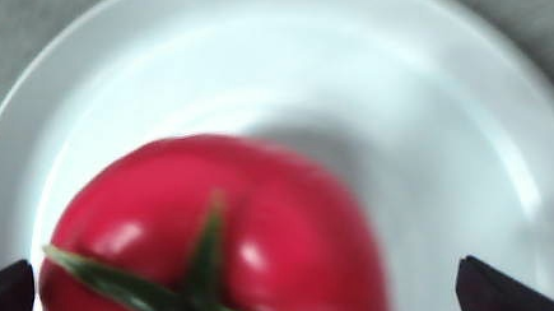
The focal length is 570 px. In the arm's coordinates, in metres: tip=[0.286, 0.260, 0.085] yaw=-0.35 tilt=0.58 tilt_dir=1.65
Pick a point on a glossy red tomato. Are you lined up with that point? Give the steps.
Glossy red tomato: at (302, 261)
Going straight down, the gripper lands at: (250, 276)
Gap right in the picture ≈ 0.013 m
Gap up in the picture ≈ 0.004 m
Picture right, in the arm's axes = (cos(yaw), sin(yaw)) = (cos(-0.35), sin(-0.35)) = (0.939, -0.343)
Picture up, in the arm's axes = (-sin(yaw), cos(yaw)) = (0.343, 0.939)
Move = gap right · picture right + gap up · picture up = 0.013 · (0.939, -0.343) + 0.004 · (0.343, 0.939) = (0.014, -0.001) m
Target = tip + move = (0.286, 0.260) + (0.014, -0.001) = (0.300, 0.259) m
Length of the move = √(0.014² + (-0.001)²) = 0.014 m
Lined up (within 0.02 m)? 0.014 < 0.02, so yes
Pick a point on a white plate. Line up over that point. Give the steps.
White plate: at (335, 57)
Going straight down, the gripper lands at: (250, 276)
Gap right in the picture ≈ 0.014 m
Gap up in the picture ≈ 0.061 m
Picture right, in the arm's axes = (cos(yaw), sin(yaw)) = (cos(-0.35), sin(-0.35)) = (0.939, -0.343)
Picture up, in the arm's axes = (-sin(yaw), cos(yaw)) = (0.343, 0.939)
Move = gap right · picture right + gap up · picture up = 0.014 · (0.939, -0.343) + 0.061 · (0.343, 0.939) = (0.034, 0.052) m
Target = tip + move = (0.286, 0.260) + (0.034, 0.052) = (0.320, 0.312) m
Length of the move = √(0.034² + 0.052²) = 0.062 m
Already lined up (within 0.02 m)? 0.062 ≥ 0.02, so no
